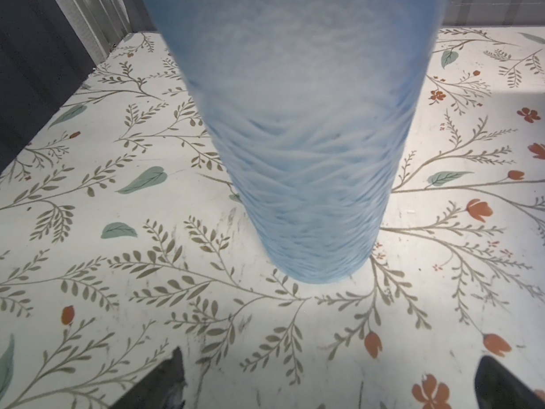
For this image, determine the depth of pixel (2,216). Use a full sentence.
Answer:
The range from the camera to pixel (2,216) is 226 millimetres.
Estimate the distance from the camera to pixel (269,381). Use a full sentence.
Answer:
Pixel (269,381) lies at roughly 135 millimetres from the camera.
What's the range from the camera to pixel (110,250)? Use a full sentence.
Answer:
The depth of pixel (110,250) is 194 millimetres.
Depth of pixel (205,356) from the viewer? Use a full sentence.
Answer:
The distance between the lens and pixel (205,356) is 147 millimetres.
What's the depth to pixel (97,135)? Use a full sentence.
Answer:
In this image, the depth of pixel (97,135) is roughly 266 millimetres.
